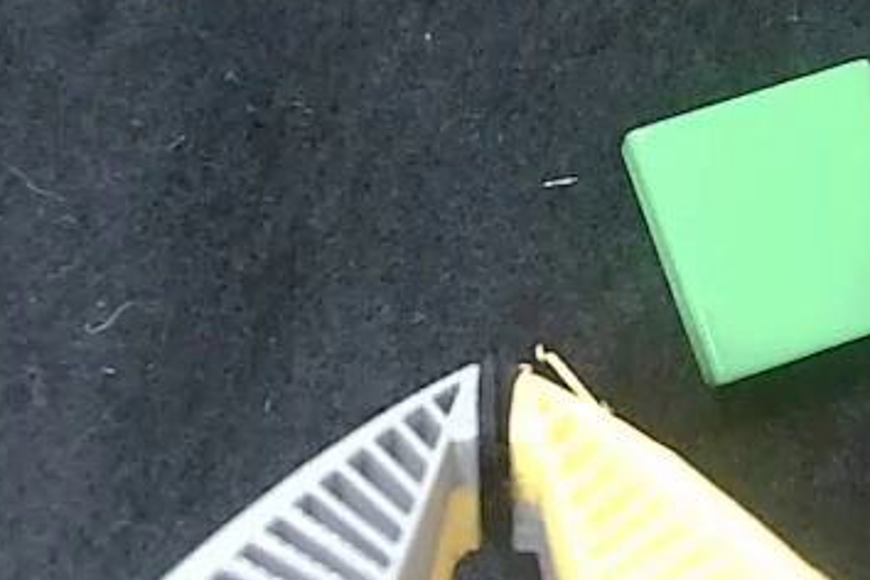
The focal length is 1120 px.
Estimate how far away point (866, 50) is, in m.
0.159
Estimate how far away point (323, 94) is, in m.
0.153
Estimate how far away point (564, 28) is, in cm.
15.7
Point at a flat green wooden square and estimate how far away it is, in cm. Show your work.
Location: (792, 219)
Endpoints: (748, 94), (836, 347)
Apparent size = sqrt((836 - 748)^2 + (347 - 94)^2) = 268 px
True size ≈ 3.5 cm
Depth = focal length * true size / apparent size = 1120 * 3.5 / 268 = 14.6 cm
